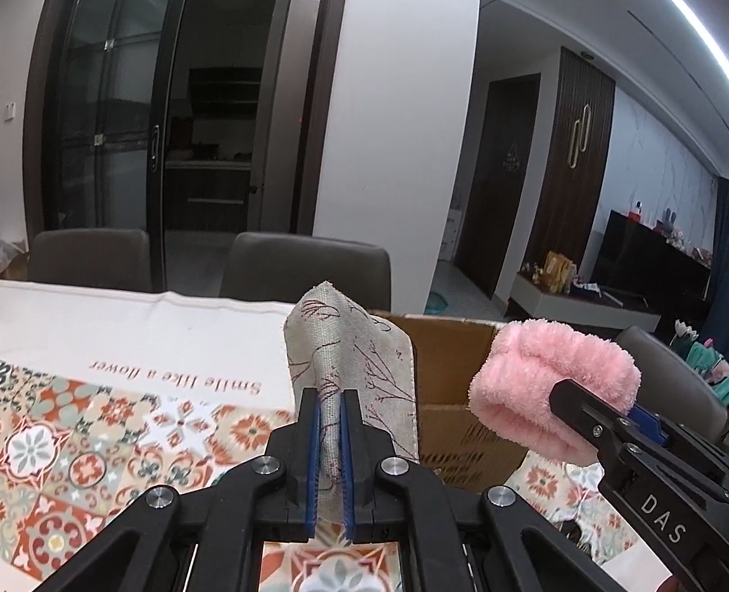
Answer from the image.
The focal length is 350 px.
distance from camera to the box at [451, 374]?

0.418 m

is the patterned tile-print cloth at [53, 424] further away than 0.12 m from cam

yep

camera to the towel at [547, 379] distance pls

0.150 m

